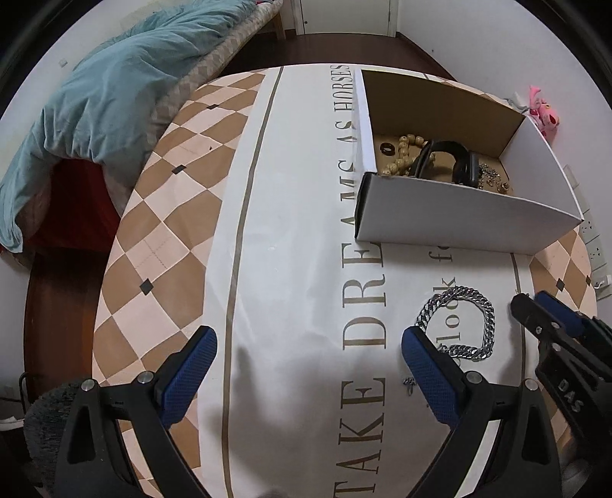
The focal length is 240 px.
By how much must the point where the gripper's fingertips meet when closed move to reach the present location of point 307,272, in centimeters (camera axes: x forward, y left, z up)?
(2.3, 0.0, 2.7)

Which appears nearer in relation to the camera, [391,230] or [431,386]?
[431,386]

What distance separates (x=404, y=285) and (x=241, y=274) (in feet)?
0.36

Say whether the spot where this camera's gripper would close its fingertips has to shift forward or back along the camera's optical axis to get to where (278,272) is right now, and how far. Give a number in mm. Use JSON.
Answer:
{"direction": "forward", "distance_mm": 25}

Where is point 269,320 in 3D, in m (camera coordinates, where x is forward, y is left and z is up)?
(0.144, 0.024, -0.038)

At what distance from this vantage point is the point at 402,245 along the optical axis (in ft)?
0.51

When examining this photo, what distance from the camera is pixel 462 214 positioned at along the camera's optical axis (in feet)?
0.36

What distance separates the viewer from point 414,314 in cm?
13.8

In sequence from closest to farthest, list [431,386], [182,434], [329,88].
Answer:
[431,386] < [182,434] < [329,88]

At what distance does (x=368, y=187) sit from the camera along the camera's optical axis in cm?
10.3

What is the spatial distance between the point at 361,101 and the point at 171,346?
0.21 m

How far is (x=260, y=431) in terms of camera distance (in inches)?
4.64

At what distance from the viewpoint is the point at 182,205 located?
0.18 metres

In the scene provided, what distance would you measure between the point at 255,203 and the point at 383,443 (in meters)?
0.20

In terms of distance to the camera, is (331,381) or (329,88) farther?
(329,88)

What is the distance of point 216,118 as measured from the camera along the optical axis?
23.0cm

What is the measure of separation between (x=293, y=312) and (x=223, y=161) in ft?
0.51

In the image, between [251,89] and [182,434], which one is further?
[251,89]

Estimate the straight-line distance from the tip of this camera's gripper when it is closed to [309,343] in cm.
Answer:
1.7

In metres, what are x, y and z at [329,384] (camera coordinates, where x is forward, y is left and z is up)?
(0.127, -0.013, -0.074)

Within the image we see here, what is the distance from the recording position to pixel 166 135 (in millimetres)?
232

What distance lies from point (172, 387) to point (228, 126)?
25.1 cm

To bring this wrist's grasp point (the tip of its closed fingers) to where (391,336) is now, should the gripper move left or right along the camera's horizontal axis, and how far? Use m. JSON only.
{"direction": "right", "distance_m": 0.052}

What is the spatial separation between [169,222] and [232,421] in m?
0.17

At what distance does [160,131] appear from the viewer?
0.996ft

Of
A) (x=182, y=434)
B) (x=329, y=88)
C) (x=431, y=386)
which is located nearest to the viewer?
(x=431, y=386)

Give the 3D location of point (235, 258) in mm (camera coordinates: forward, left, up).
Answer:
(162, 52, 2)
